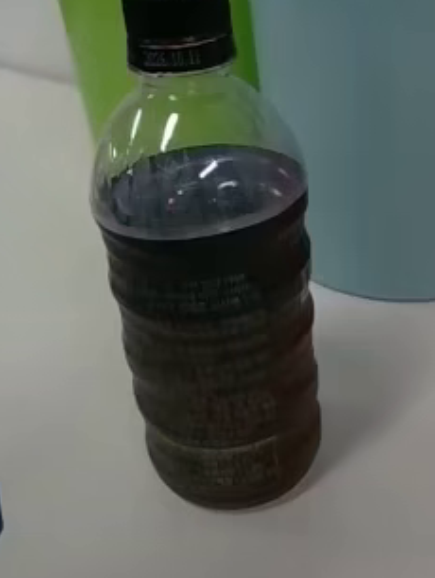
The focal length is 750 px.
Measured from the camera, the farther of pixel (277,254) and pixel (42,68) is pixel (42,68).
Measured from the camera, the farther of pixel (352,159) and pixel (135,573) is pixel (352,159).
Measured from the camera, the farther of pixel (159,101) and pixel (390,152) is pixel (390,152).
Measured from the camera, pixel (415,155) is 13 in away.
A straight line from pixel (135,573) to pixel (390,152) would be 8 in long.
